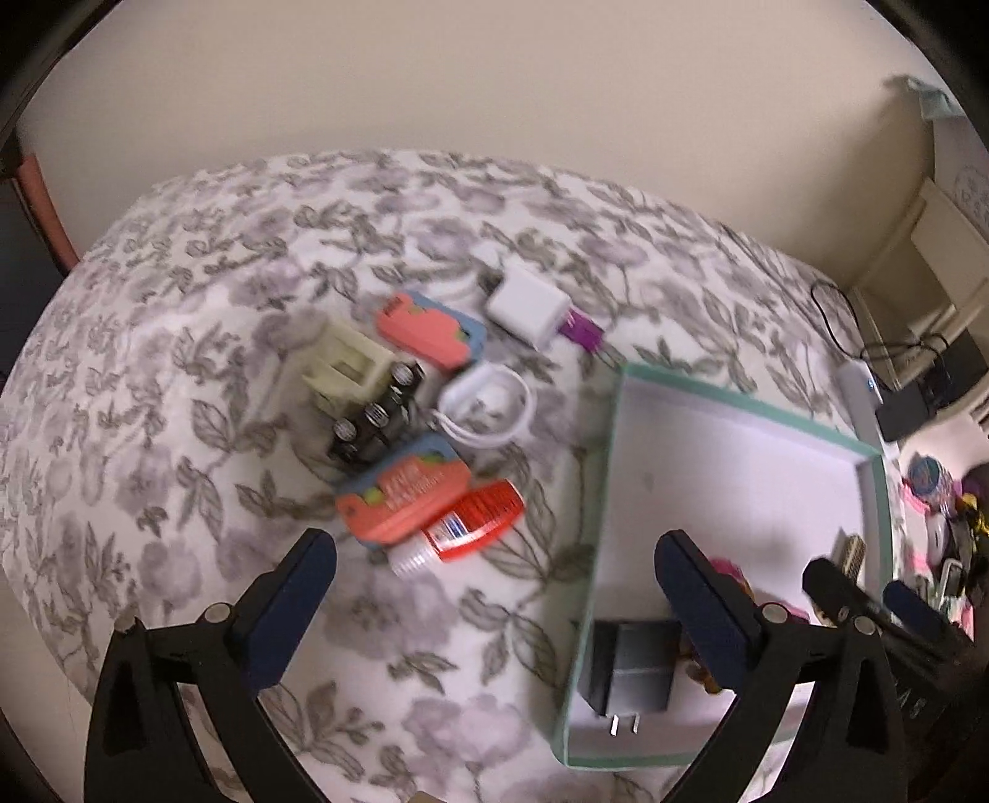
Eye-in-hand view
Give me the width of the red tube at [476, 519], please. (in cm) 2.4 centimeters
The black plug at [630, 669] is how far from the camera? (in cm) About 14.4 centimeters from the camera.
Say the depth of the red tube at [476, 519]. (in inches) Depth: 7.3 inches.
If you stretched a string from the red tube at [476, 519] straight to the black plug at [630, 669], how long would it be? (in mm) The distance is about 109 millimeters.
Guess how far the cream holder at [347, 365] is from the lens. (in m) 0.215 meters, roughly.
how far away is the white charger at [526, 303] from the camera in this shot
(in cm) Around 24.0 centimeters.
